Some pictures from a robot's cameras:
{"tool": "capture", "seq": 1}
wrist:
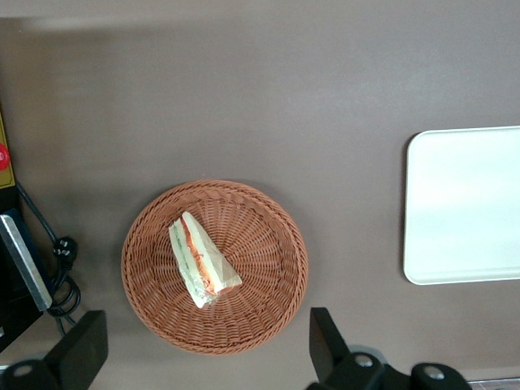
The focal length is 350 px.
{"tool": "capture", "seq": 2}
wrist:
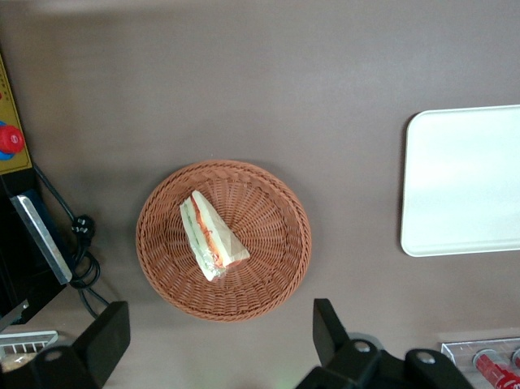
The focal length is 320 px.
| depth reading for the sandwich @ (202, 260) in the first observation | 496 mm. |
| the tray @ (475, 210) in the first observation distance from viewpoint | 591 mm. |
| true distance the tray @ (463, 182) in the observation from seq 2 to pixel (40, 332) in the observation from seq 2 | 858 mm. |
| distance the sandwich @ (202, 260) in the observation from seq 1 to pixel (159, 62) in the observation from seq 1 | 309 mm. |
